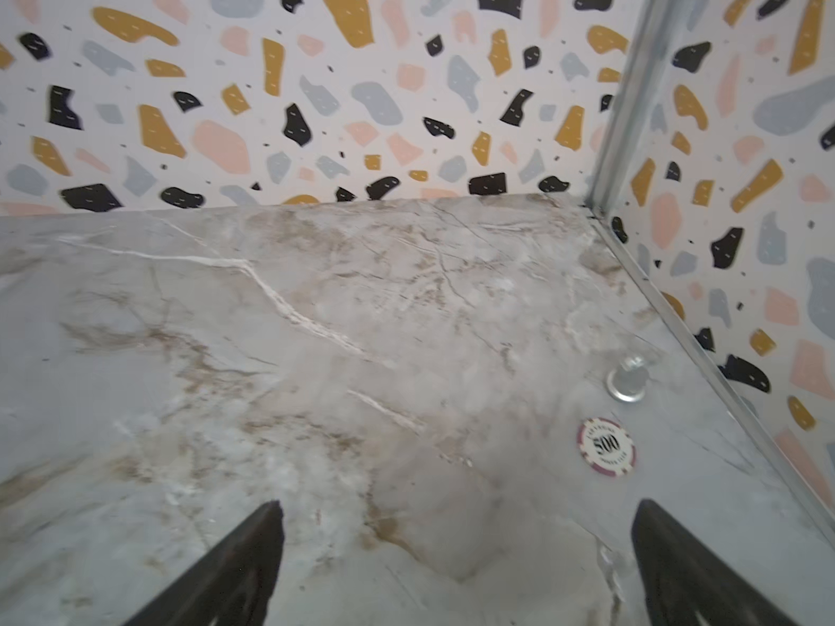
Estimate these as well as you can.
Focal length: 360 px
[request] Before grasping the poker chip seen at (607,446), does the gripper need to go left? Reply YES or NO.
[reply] NO.
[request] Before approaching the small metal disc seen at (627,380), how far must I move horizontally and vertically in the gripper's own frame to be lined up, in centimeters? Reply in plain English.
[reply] The alignment correction needed for the small metal disc seen at (627,380) in the gripper's own frame is 12.3 centimeters to the right and 7.0 centimeters down.
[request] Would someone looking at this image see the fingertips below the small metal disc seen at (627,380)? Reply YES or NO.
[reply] YES.
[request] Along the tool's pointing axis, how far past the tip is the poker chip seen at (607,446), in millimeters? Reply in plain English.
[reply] Ignoring sideways offset, the poker chip seen at (607,446) is ahead of the fingertips along the approach axis by 126 millimeters.
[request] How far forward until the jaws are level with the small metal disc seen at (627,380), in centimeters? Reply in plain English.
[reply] The approach-axis offset between the TCP and the small metal disc seen at (627,380) is 15.4 centimeters.
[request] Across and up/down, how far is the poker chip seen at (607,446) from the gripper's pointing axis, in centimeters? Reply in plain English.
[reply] To line the gripper up with the poker chip seen at (607,446) in its own frame, it should move 10.4 centimeters to the right and 10.3 centimeters down.
